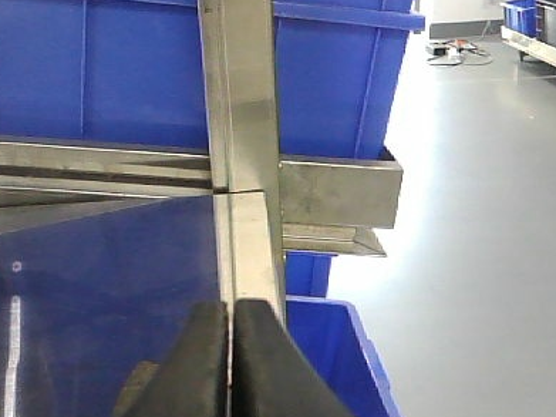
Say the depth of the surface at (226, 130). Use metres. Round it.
0.64 m
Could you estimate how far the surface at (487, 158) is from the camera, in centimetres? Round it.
324 cm
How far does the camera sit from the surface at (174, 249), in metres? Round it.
0.56 m
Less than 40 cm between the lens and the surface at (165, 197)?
nope
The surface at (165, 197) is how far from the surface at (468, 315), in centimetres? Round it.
158 cm
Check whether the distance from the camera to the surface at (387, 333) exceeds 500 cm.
nope
